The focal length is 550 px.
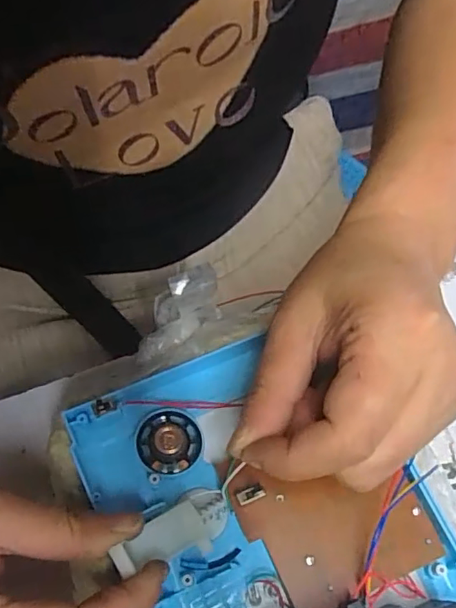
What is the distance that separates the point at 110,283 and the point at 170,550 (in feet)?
0.65

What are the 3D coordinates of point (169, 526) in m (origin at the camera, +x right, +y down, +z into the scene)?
(-0.024, 0.091, 0.209)

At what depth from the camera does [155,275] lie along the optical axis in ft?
1.23

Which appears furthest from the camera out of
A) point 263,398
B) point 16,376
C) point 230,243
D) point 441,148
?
point 230,243

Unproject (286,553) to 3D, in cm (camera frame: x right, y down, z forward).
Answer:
(2.5, 10.4, 21.1)

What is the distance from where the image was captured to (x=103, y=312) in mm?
363

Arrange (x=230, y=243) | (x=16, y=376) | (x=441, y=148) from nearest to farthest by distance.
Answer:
(x=441, y=148) → (x=16, y=376) → (x=230, y=243)

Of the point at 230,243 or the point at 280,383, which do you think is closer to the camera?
the point at 280,383

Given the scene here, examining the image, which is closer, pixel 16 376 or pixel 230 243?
pixel 16 376

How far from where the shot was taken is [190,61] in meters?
0.22

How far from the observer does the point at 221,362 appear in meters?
0.26

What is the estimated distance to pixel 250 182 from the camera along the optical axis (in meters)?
0.38

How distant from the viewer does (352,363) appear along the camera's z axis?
18.0 cm

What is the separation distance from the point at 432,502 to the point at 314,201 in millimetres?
268

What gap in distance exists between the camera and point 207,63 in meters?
0.23

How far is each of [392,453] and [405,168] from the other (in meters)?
0.13

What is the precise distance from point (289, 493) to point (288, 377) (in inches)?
2.26

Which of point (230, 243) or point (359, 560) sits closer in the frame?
point (359, 560)

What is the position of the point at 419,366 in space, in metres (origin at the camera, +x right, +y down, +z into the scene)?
(0.063, 0.022, 0.181)

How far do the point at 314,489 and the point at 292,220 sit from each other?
243mm

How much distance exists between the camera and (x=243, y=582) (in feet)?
0.70

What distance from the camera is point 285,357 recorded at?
0.678 feet

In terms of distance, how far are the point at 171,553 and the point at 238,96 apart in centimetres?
19.2
